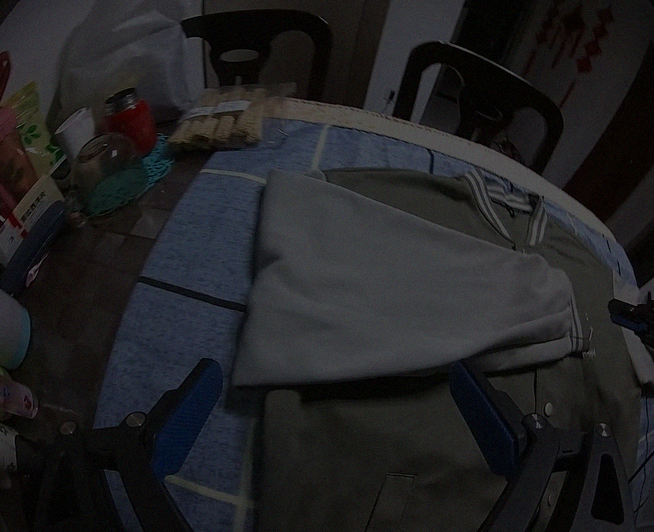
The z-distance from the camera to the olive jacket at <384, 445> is 168 mm.
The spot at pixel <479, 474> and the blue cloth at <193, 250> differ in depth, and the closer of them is the spot at pixel <479, 474>.
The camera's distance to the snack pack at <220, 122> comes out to 335 mm.
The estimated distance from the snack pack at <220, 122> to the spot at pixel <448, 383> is 413 mm.
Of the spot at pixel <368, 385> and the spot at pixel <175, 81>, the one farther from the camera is the spot at pixel <175, 81>.
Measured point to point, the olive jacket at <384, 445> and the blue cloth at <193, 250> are 237 mm apart.
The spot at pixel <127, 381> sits 171 mm from the camera.
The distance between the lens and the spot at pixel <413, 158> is 363 mm.
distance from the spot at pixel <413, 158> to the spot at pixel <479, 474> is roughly 385 mm
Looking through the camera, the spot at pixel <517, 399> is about 199 mm away.
